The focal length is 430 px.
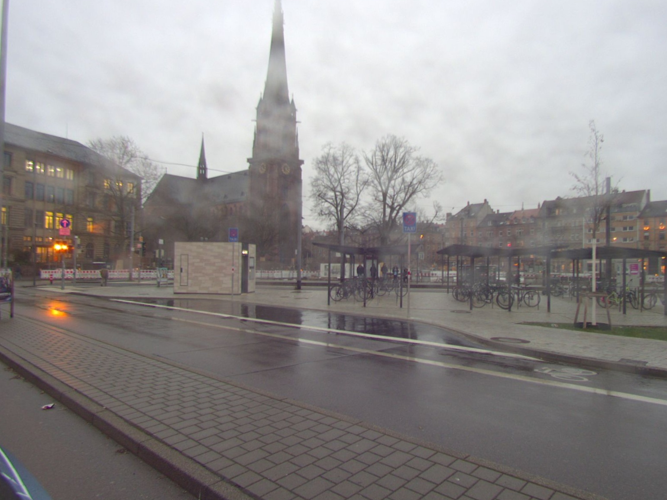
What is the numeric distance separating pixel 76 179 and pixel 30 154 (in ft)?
28.2

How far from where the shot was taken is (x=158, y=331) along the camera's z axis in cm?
1038

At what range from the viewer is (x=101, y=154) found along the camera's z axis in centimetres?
6864

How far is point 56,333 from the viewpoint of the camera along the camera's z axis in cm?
865

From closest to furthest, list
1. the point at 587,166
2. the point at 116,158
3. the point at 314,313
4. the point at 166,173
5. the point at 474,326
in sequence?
1. the point at 474,326
2. the point at 587,166
3. the point at 314,313
4. the point at 116,158
5. the point at 166,173

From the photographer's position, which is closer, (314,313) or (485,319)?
(485,319)

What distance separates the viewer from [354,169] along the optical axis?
219 feet

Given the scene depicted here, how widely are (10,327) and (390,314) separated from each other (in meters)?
10.4

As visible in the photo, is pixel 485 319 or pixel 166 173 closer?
pixel 485 319

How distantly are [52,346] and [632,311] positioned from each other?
19.3m

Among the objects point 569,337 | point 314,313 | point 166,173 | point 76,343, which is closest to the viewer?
point 76,343

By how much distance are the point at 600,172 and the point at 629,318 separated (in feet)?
19.5

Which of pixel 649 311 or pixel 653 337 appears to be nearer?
pixel 653 337

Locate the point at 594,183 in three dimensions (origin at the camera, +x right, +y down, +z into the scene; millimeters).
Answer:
(7795, -1931, 12559)

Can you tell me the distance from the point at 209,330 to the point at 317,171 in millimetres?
44905

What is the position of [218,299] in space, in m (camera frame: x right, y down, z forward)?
(-6.19, 2.59, 23.59)

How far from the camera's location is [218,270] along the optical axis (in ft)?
77.6

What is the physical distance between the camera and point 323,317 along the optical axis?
548 inches

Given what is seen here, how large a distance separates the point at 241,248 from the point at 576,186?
45.4ft

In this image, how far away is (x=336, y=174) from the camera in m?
69.7

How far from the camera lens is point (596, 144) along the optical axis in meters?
12.2

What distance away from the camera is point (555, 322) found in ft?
44.7

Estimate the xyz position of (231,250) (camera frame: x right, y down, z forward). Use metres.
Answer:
(-5.43, 0.04, 23.57)
